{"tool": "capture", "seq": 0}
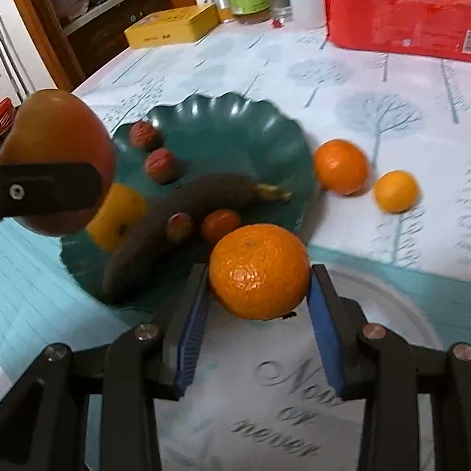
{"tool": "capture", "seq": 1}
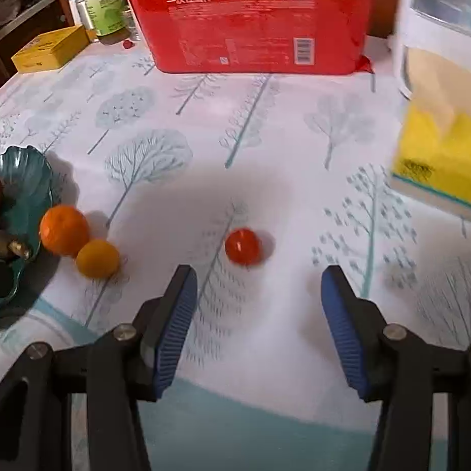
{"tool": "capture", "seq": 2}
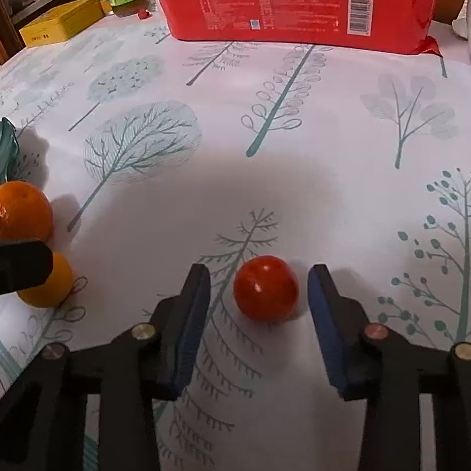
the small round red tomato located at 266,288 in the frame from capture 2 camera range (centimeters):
12
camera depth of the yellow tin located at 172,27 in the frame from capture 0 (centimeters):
52
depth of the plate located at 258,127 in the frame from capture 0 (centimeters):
30
